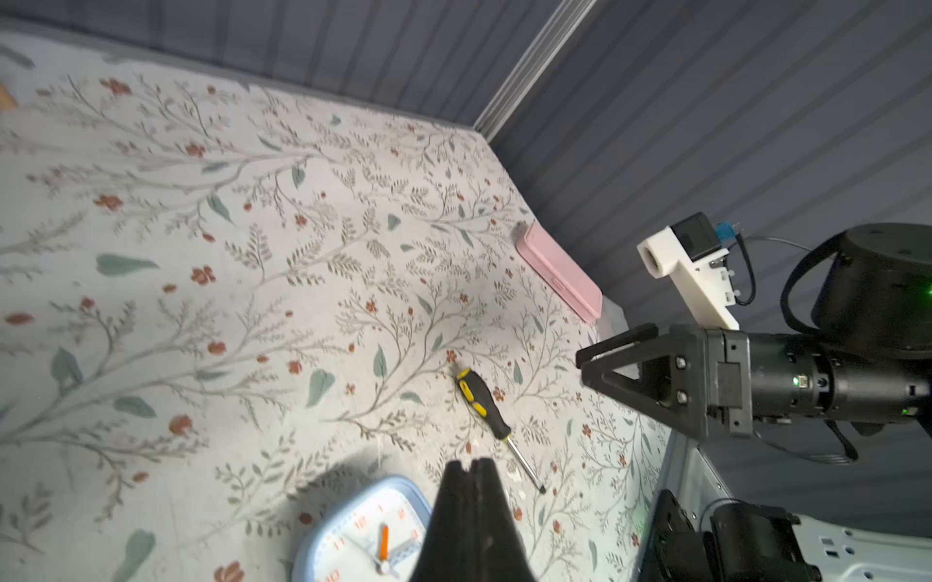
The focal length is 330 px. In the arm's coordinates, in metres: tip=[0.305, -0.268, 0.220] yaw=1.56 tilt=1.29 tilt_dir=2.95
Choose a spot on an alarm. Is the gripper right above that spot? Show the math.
Alarm: at (353, 534)
Going straight down, the gripper lands at: (318, 552)
Gap right in the picture ≈ 0.021 m
Gap up in the picture ≈ 0.011 m
Picture right, in the arm's axes = (cos(yaw), sin(yaw)) = (cos(1.56), sin(1.56)) = (0.011, 1.000)
Picture up, in the arm's axes = (-sin(yaw), cos(yaw)) = (-1.000, 0.011)
Move = gap right · picture right + gap up · picture up = 0.021 · (0.011, 1.000) + 0.011 · (-1.000, 0.011) = (-0.011, 0.021) m
New position = tip + move = (0.305, -0.268) + (-0.011, 0.021) = (0.294, -0.247) m
Distance to move = √((-0.011)² + 0.021²) = 0.024 m
Lined up (within 0.02 m)? 0.024 ≥ 0.02, so no
